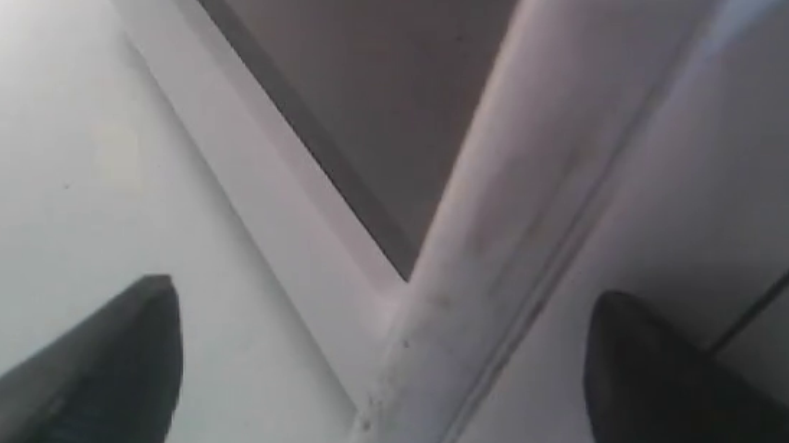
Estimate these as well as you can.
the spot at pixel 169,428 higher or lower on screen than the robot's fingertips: lower
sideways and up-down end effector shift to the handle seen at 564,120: 23 mm right and 43 mm up
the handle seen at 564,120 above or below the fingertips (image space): above
